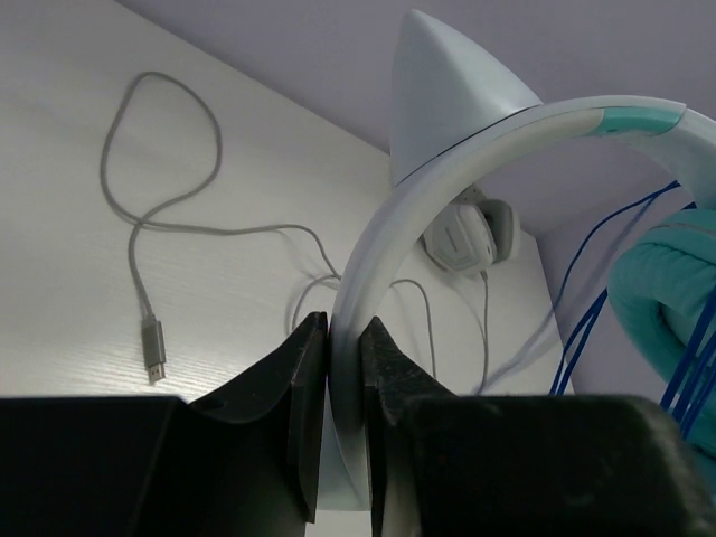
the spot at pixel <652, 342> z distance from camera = 0.150 metres.
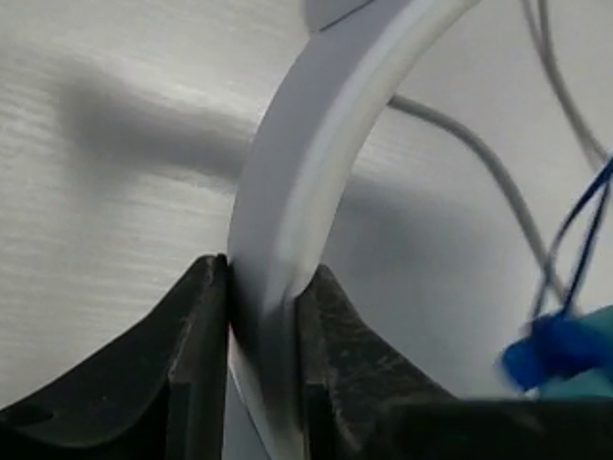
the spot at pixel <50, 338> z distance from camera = 0.211 metres.
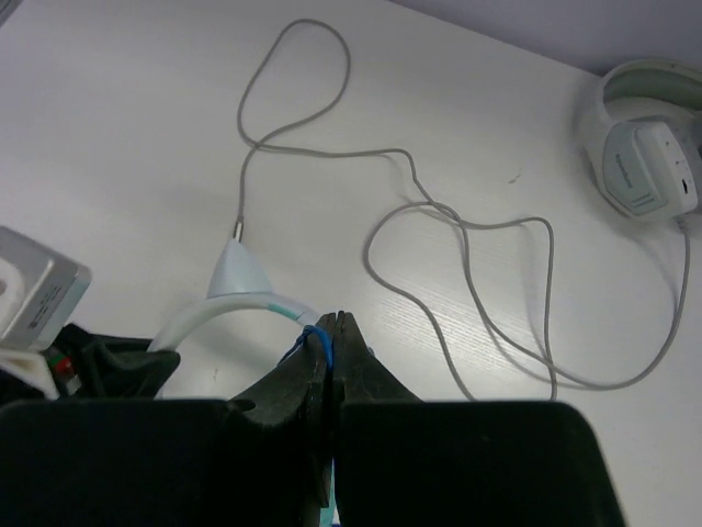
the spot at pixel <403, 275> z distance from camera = 0.459 metres.
